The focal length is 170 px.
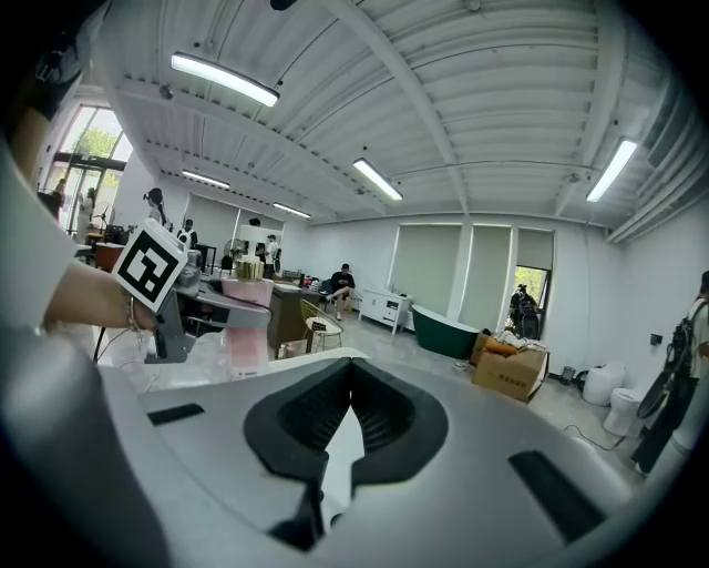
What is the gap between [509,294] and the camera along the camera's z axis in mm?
2384

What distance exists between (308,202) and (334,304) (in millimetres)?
2925

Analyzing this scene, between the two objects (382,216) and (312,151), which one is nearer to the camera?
(312,151)

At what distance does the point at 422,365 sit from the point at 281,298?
6.626 ft

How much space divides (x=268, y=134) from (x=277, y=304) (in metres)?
2.304

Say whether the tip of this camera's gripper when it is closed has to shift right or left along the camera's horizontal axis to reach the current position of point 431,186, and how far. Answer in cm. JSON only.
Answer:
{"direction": "right", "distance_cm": 137.0}

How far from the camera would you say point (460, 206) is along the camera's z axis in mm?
2794

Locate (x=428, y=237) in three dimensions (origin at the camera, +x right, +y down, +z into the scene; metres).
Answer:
(1.634, -0.901, 3.500)

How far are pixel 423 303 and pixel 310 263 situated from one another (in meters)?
4.019

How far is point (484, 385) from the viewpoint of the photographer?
1.525 meters

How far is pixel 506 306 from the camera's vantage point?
2.387 metres

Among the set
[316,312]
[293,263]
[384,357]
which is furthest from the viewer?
[293,263]

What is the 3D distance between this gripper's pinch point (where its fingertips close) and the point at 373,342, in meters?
2.802

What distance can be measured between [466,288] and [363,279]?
8.220 ft

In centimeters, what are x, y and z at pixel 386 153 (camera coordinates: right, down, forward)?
(44.9, -179.4, 206.1)

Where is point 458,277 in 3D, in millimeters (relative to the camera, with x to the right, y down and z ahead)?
(2048, -9, 3013)

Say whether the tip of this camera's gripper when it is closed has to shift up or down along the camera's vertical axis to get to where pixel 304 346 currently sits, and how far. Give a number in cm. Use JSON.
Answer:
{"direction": "down", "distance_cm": 78.1}

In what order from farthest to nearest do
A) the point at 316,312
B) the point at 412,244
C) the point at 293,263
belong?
the point at 293,263 > the point at 412,244 > the point at 316,312

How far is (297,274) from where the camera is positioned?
17.353ft

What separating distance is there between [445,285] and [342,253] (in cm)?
303.6

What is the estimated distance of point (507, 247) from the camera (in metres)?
2.451

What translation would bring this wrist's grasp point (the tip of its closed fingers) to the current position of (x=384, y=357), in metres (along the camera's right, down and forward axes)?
(0.430, 1.064, 2.096)

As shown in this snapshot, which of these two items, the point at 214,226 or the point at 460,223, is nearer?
the point at 460,223

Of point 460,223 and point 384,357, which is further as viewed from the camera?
point 460,223

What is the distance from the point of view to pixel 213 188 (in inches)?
139.14

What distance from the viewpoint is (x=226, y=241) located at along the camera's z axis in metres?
4.370

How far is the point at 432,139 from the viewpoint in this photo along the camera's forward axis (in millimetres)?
1583
